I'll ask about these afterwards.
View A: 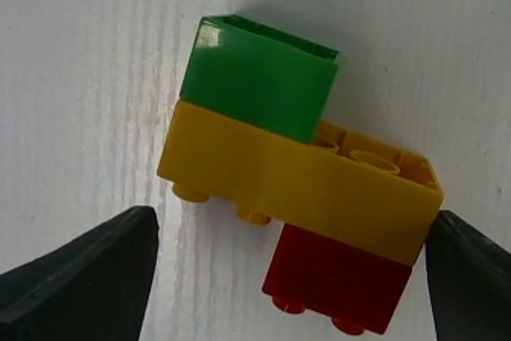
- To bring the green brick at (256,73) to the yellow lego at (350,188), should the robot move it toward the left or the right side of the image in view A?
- Right.
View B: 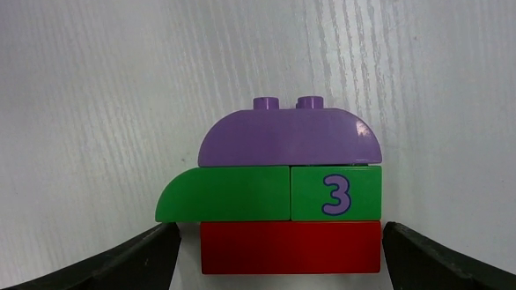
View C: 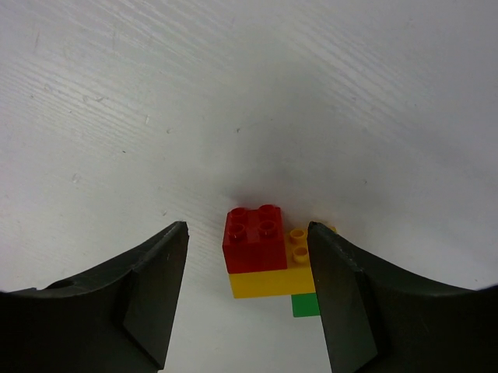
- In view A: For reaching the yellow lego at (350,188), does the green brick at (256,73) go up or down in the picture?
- Down.
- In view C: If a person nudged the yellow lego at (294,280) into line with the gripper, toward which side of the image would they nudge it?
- Left.
